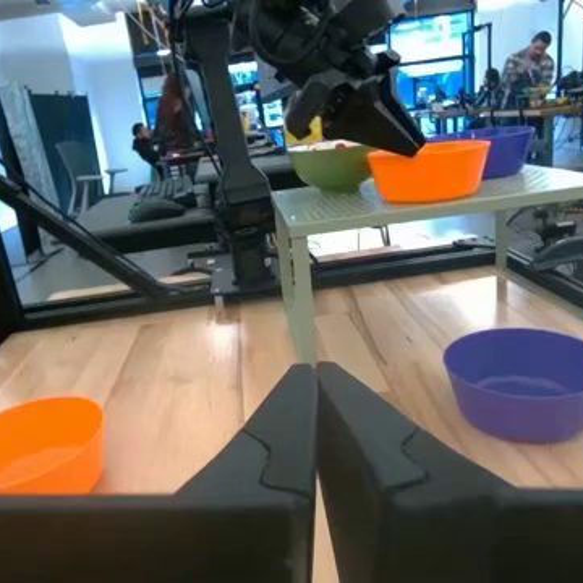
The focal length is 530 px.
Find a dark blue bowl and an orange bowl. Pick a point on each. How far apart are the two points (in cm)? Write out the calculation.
Dark blue bowl: at (509, 138), depth ~ 57.0 cm
Orange bowl: at (434, 177), depth ~ 48.3 cm
Difference in the image plane ~ 12.6 cm
Depth difference = 57.0 - 48.3 = 8.7 cm
Total distance = sqrt(difference in the image plane**2 + depth difference**2) = sqrt(12.6**2 + 8.7**2) = 15.3 cm
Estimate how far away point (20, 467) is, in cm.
43.0
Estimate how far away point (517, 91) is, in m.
3.871
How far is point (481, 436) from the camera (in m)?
0.397
